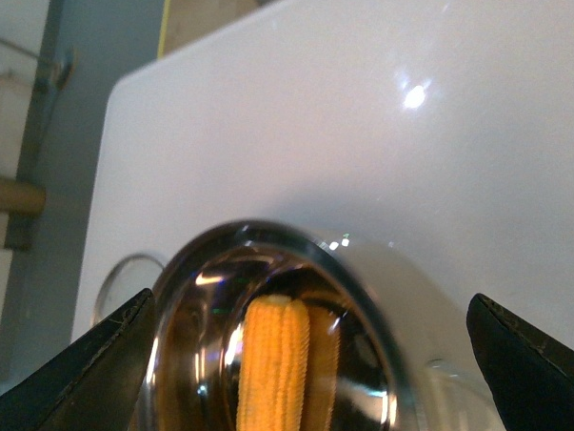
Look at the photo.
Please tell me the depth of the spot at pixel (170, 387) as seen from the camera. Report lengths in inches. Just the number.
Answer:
12.8
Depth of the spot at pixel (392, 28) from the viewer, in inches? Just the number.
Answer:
15.0
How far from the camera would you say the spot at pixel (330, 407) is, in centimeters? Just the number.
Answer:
30.0
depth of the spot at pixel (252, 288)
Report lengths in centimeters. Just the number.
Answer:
33.7
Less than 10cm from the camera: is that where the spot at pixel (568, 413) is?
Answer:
Yes.
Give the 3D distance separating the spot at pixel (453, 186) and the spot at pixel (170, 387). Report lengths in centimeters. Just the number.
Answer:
29.7
